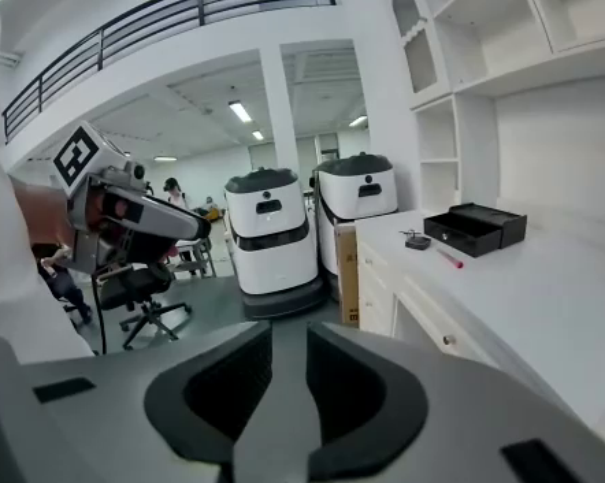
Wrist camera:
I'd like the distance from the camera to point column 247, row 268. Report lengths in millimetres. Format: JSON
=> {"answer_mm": 1422}
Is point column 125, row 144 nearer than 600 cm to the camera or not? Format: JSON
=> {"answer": true}
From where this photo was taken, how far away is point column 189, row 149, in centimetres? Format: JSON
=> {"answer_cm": 369.7}
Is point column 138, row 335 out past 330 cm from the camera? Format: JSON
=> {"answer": false}
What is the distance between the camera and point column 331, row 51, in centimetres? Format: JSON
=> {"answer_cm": 208.5}
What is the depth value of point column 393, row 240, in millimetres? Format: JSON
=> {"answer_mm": 699}
